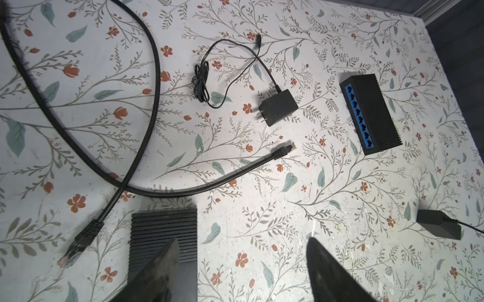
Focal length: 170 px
If someone subtracted the length of the long ribbed black box at (377, 132) from the length of the plug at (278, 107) and got a positive number, did they make an error?
(1) yes
(2) no
-> (1) yes
Centered and lined up on top of the plug, would the long ribbed black box at (377, 132) extend past both ends of it?
(1) no
(2) yes
-> (2) yes
